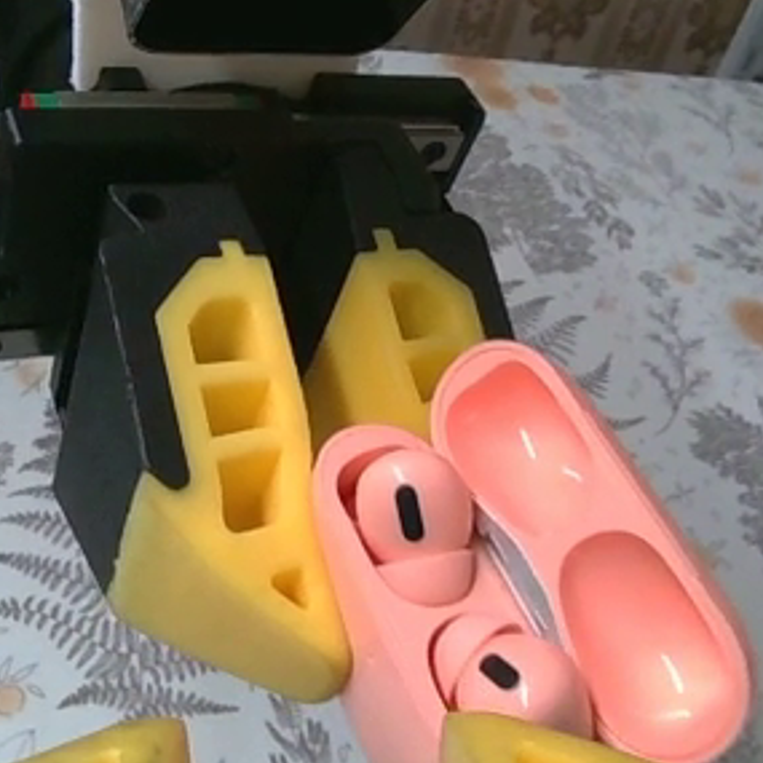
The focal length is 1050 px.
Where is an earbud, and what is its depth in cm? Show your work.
Location: (413, 499)
Edge pixels: (411, 450), (418, 602)
Span in the image = sqrt((418 - 411)**2 + (602 - 450)**2) = 152 px
Actual span ~ 2.0 cm
Depth = focal length * actual span / span in the image = 1050 * 2.0 / 152 = 13.8 cm
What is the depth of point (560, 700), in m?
0.119
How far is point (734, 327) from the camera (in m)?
0.577
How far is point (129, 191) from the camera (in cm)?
15.7
